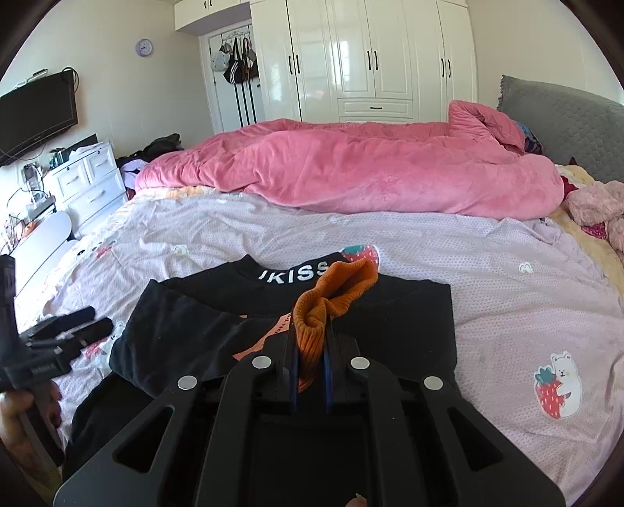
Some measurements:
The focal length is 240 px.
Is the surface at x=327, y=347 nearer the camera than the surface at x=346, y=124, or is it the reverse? the surface at x=327, y=347
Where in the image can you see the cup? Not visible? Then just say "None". None
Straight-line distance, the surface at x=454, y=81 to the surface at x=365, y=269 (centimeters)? 284.8 centimeters
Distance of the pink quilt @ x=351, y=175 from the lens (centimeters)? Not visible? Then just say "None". 40.2 centimeters
